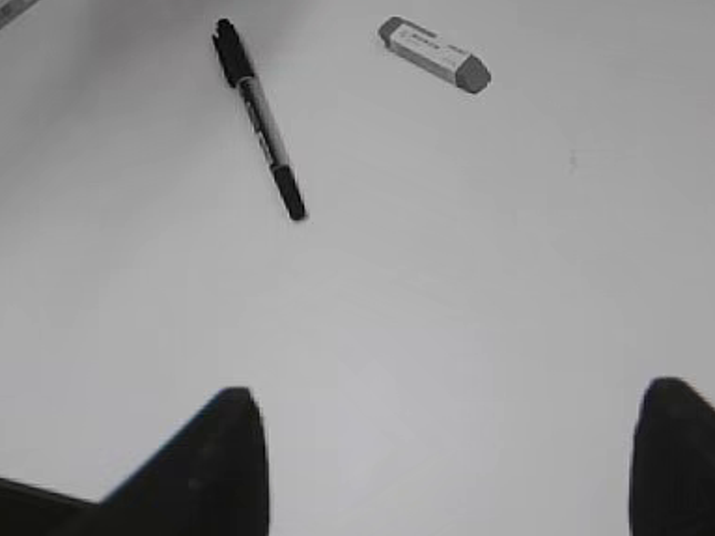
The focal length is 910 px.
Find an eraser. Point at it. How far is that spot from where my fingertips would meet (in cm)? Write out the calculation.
Where the fingertips would meet: at (452, 456), depth: about 12.1 cm
Eraser: at (406, 38), depth: about 47.5 cm
Ahead = object depth - fingertip depth = 47.5 - 12.1 = 35.4 cm
Right of the fingertips: about -2.7 cm
Down from the fingertips: about -14.3 cm
Straight-line distance = sqrt(ahead^2 + right^2 + down^2) = sqrt(35.4^2 + (-2.7)^2 + (-14.3)^2) = 38.3 cm
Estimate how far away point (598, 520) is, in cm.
34.3
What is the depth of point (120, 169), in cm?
45.3
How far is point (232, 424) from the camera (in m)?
0.105
